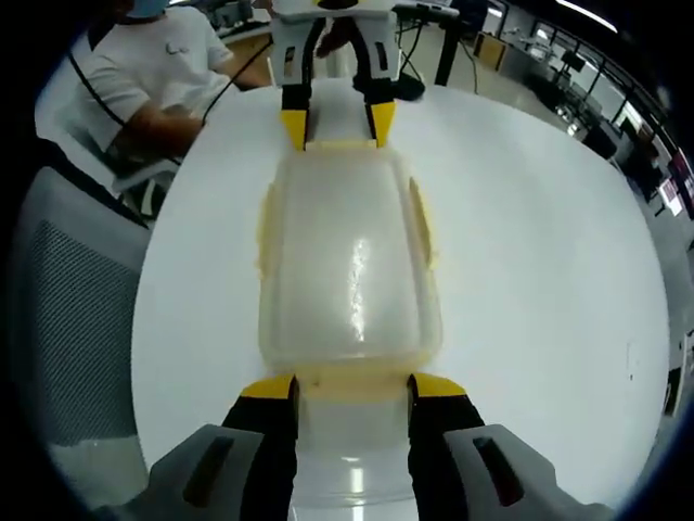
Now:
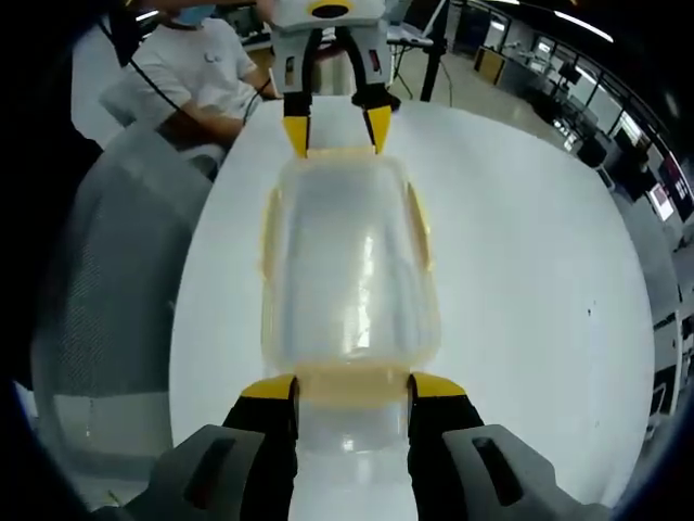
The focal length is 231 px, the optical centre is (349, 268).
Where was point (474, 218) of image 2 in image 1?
[547, 287]
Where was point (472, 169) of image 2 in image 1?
[534, 196]
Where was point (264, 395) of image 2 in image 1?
on the gripper
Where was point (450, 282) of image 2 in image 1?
[513, 405]
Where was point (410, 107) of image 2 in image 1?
[436, 95]
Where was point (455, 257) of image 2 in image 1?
[524, 364]
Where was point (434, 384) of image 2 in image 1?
on the gripper
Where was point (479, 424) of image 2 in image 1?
on the gripper
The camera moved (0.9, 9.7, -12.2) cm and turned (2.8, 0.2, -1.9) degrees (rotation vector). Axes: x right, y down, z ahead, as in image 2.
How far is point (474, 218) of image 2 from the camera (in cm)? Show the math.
Same point in image 1: (547, 287)
Lens distortion: too large to triangulate
Depth by eye: about 27.2 cm
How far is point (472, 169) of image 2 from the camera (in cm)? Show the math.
Same point in image 1: (534, 196)
Lens distortion: too large to triangulate
Depth by eye: about 31.4 cm
